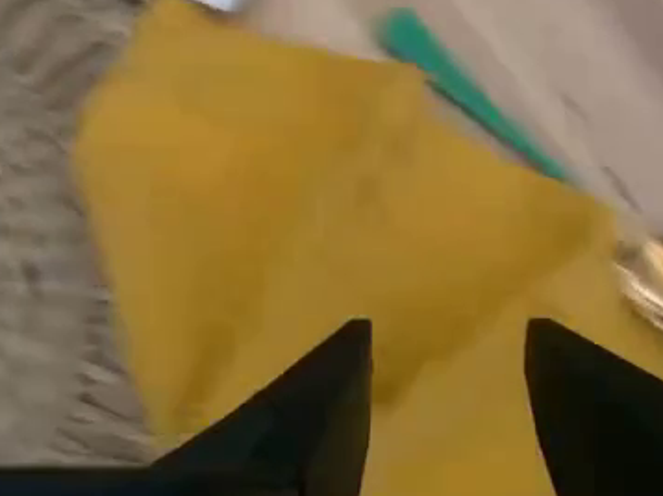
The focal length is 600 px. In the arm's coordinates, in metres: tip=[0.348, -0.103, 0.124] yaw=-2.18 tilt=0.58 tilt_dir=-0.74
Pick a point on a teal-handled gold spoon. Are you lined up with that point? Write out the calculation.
Teal-handled gold spoon: pixel (554, 169)
Going straight down, the gripper lands at: (389, 356)
Error right in the image ≈ 0.074 m
Error up in the image ≈ 0.080 m
Image right, in the arm's axes = (cos(yaw), sin(yaw)) = (cos(-2.18), sin(-2.18)) = (-0.572, -0.820)
Image up, in the arm's axes = (-sin(yaw), cos(yaw)) = (0.820, -0.572)
Move = error right * image right + error up * image up = 0.074 * (-0.572, -0.820) + 0.080 * (0.820, -0.572) = (0.023, -0.106) m
Goal = tip + move = (0.348, -0.103) + (0.023, -0.106) = (0.371, -0.209) m
Distance to move = sqrt(0.023^2 + (-0.106)^2) = 0.108 m
Lined up (within 0.02 m)? 0.108 >= 0.02, so no
